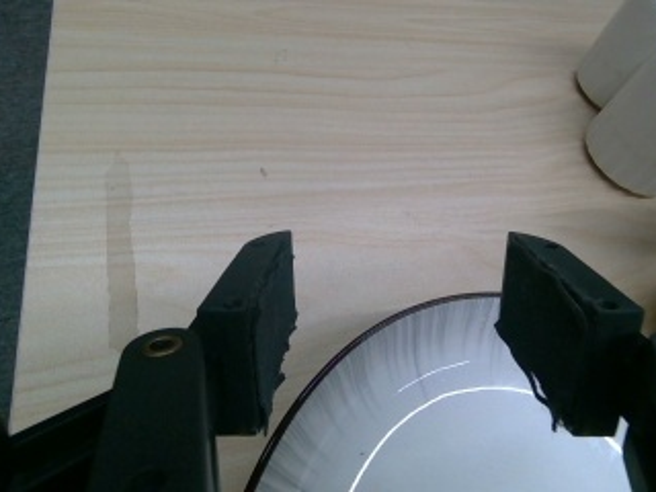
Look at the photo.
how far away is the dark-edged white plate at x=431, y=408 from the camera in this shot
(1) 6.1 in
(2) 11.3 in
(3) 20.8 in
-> (1)
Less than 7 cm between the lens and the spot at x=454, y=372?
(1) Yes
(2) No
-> (2)
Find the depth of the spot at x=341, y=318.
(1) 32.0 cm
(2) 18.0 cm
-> (2)
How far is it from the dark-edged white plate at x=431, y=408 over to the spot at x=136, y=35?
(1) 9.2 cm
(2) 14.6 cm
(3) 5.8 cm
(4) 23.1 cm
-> (4)
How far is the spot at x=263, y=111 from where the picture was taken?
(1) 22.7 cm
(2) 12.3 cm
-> (1)
